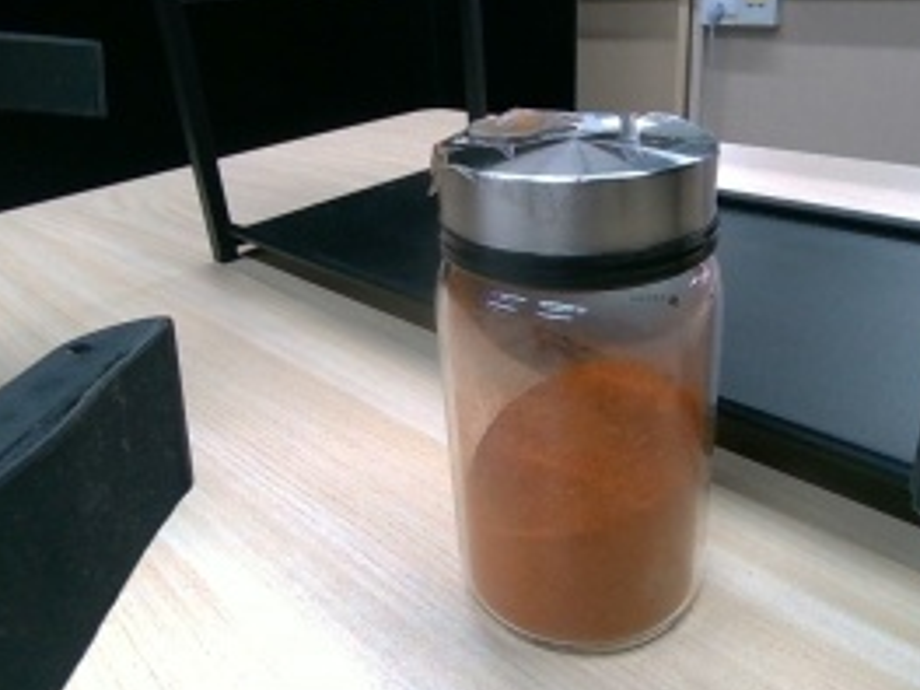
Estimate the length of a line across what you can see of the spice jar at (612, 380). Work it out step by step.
Physical size ≈ 6.3 cm
Opposite edges: (447, 384), (712, 378)
Size in the image = √((712 - 447)² + (384 - 378)²) = 265 px
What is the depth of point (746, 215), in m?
0.459
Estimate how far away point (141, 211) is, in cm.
57.5
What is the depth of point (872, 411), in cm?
26.5
